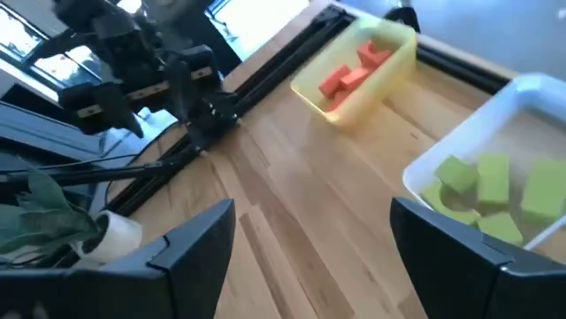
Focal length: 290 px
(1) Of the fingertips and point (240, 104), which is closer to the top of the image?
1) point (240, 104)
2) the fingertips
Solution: 1
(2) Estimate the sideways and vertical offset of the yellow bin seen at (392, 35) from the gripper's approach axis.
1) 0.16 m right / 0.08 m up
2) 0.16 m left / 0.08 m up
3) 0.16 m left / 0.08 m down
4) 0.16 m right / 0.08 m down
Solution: 1
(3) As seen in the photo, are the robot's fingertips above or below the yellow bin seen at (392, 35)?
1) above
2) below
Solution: 2
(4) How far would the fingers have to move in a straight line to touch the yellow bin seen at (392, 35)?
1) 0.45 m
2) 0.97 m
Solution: 1
